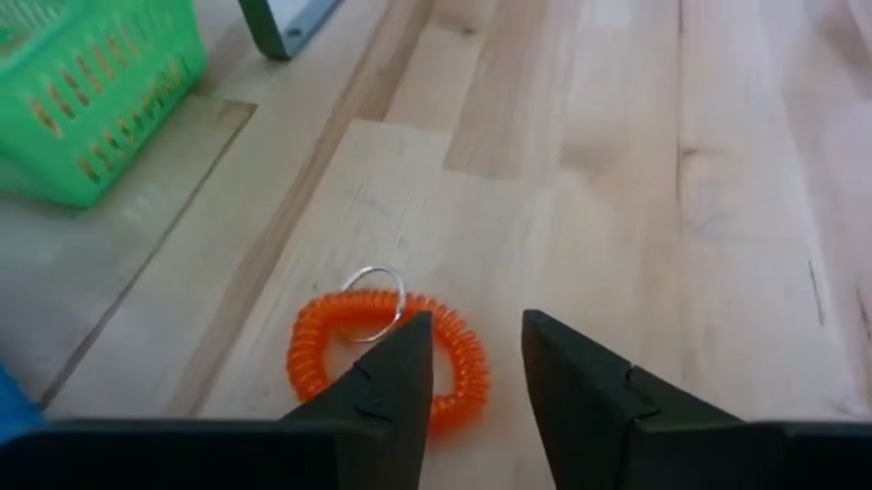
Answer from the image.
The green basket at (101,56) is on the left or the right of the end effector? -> From what I can see, left.
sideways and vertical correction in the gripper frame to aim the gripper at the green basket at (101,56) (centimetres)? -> Shift 12.4 centimetres to the left and 6.6 centimetres up.
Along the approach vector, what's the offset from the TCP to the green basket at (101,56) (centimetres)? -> I'd say 6.3 centimetres.
